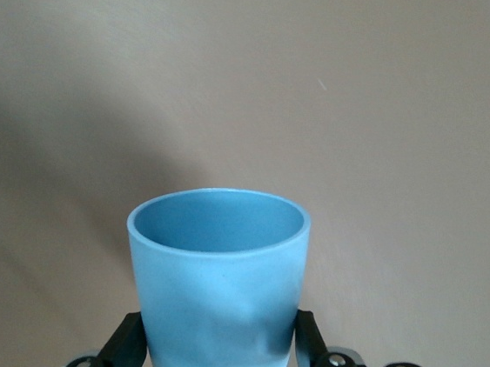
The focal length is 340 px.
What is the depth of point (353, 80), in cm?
30.3
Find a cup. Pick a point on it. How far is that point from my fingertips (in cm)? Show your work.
Where the fingertips would meet: at (220, 324), depth: about 16.4 cm
Cup: at (200, 316), depth: about 12.4 cm
Forward = object depth - fingertip depth = 12.4 - 16.4 = -4.0 cm
Right of the fingertips: about -0.5 cm
Down from the fingertips: about -1.8 cm
Distance = sqrt(forward^2 + right^2 + down^2) = sqrt((-4.0)^2 + (-0.5)^2 + (-1.8)^2) = 4.4 cm
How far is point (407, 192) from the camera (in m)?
0.312
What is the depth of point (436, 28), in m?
0.306
